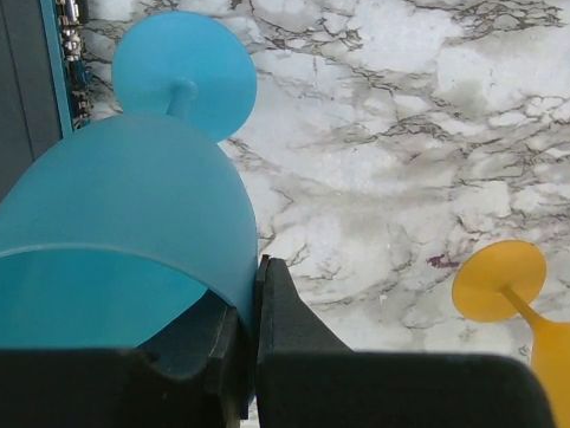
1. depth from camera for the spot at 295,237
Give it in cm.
31.7
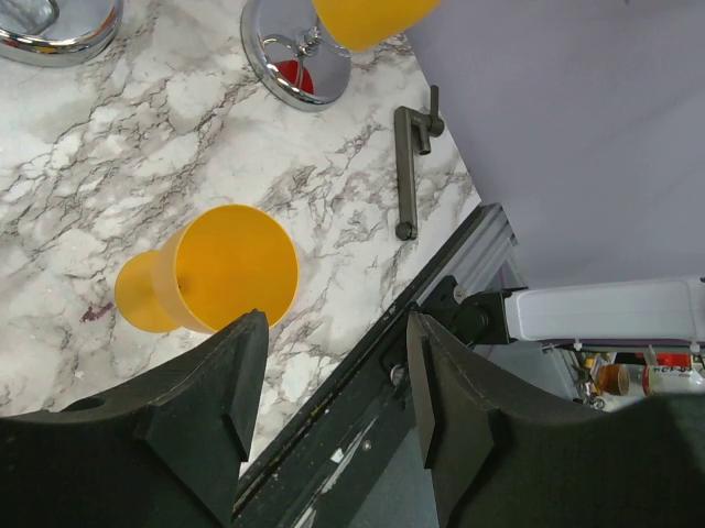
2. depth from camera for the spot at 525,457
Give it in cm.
5.1
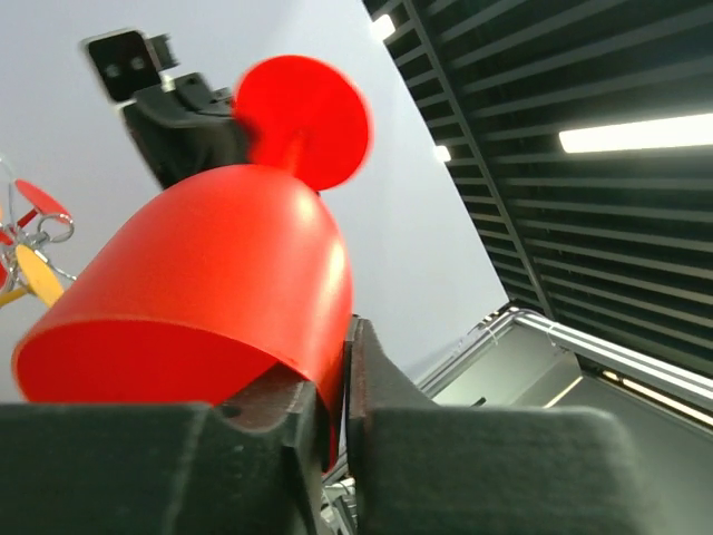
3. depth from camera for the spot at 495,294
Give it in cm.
96.8
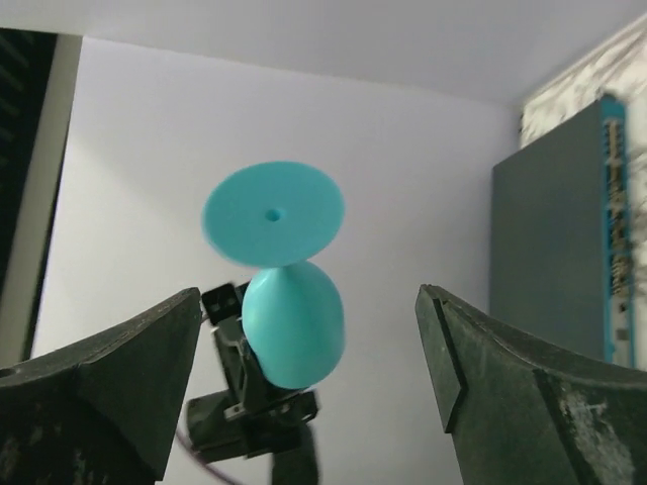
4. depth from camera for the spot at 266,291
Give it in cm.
26.9
